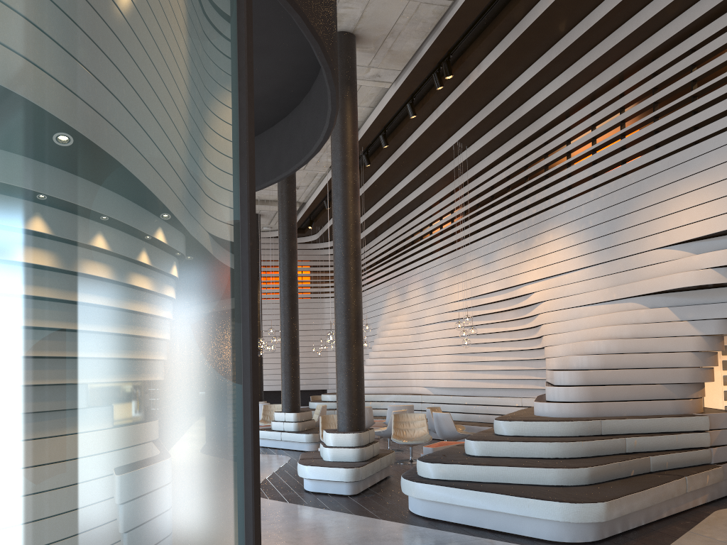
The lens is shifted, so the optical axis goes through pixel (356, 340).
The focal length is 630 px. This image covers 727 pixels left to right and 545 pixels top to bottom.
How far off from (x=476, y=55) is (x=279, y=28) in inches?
299

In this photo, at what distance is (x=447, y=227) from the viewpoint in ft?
43.9

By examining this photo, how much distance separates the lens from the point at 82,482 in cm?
104

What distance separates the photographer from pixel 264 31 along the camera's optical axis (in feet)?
7.41

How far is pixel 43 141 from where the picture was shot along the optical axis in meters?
1.02

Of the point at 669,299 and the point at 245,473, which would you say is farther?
the point at 669,299

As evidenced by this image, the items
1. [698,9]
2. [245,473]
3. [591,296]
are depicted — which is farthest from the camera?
[591,296]

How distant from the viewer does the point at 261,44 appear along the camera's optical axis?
235 cm

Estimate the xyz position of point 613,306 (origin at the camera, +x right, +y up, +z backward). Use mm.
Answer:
(3394, 440, -8273)

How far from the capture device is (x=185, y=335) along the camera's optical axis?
3.96 feet

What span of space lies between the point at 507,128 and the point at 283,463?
6610 millimetres

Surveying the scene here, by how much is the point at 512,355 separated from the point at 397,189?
498 cm

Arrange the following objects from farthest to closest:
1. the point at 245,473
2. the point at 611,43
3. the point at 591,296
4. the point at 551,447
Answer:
1. the point at 591,296
2. the point at 611,43
3. the point at 551,447
4. the point at 245,473

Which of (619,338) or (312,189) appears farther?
(312,189)

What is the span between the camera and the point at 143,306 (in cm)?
114

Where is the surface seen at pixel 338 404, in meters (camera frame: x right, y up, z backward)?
(-0.23, -0.83, -8.17)

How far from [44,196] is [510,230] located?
10439mm

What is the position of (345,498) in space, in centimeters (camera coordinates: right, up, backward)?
(-13, -186, -737)

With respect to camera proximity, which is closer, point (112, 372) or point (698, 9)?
point (112, 372)

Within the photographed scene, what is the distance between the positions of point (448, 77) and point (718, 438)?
19.9 ft

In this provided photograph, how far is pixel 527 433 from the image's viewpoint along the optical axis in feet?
22.2

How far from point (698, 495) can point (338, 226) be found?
5196 millimetres

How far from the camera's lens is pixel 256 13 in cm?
214
